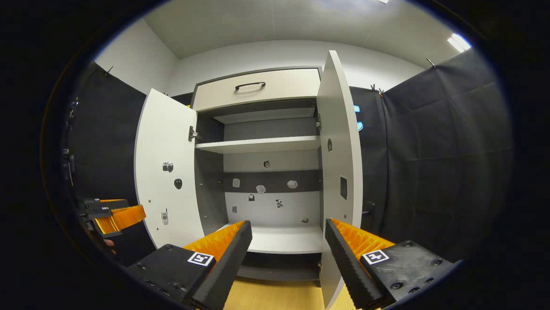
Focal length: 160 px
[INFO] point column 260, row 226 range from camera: 652 millimeters
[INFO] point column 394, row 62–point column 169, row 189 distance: 2145 millimeters
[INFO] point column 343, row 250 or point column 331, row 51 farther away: point column 331, row 51
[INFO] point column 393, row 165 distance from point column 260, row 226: 887 millimeters
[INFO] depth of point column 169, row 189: 334 millimeters
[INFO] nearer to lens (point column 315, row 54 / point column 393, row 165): point column 393, row 165
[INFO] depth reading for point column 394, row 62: 959 millimeters
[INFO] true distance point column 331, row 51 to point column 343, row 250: 312 millimeters
